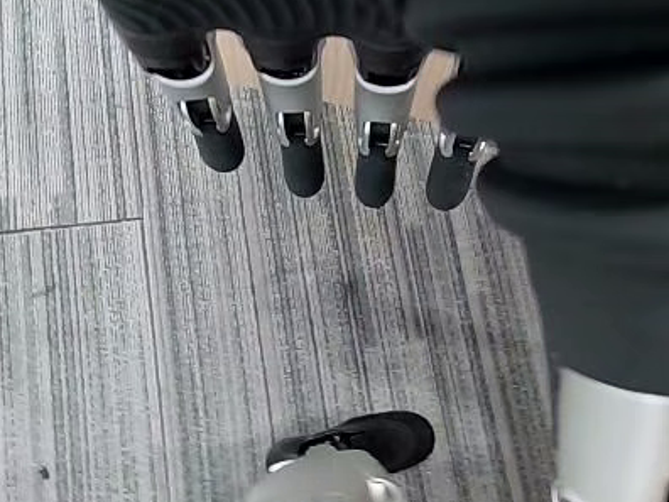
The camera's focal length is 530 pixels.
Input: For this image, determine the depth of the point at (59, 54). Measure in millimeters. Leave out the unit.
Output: 708
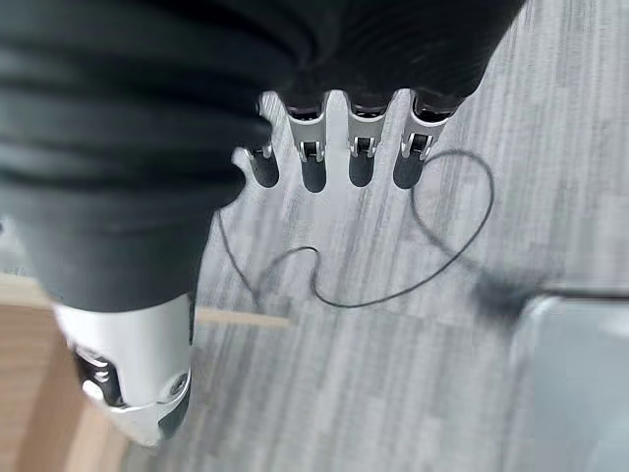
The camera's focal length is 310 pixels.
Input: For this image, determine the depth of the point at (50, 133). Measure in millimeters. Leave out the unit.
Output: 41
